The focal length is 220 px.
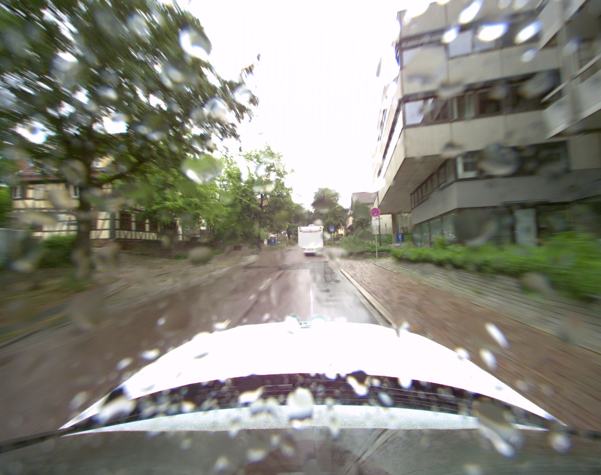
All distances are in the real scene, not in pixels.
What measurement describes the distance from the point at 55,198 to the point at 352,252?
23.3 metres

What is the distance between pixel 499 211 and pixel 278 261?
14.2 metres

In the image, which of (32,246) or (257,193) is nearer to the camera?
(32,246)

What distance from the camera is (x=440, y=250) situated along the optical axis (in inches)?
303

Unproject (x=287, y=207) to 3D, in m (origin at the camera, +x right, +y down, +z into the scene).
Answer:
(-2.05, -3.43, 27.16)

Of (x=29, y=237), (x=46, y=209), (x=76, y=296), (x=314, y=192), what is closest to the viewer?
(x=76, y=296)

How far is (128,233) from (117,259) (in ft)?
14.0

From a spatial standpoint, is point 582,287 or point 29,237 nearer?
point 582,287

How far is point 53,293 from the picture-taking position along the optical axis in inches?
217

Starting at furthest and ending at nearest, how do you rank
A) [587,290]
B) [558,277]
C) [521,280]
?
[521,280] → [558,277] → [587,290]

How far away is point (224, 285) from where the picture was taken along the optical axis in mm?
7728

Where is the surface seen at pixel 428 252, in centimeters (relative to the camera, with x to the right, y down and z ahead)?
(430, 57, 779)

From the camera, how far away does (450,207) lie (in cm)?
1306

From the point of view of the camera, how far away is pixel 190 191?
18.9m

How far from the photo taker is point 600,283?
311 centimetres

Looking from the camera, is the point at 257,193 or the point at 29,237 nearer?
the point at 29,237

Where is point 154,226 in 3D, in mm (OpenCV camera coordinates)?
(-14359, -964, 21458)

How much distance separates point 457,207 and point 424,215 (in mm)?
5896

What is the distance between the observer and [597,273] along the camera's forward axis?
3.30 metres

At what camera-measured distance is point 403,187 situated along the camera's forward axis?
776 inches

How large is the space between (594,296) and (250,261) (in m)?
15.3

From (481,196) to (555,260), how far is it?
33.2 ft

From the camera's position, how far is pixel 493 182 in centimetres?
1177
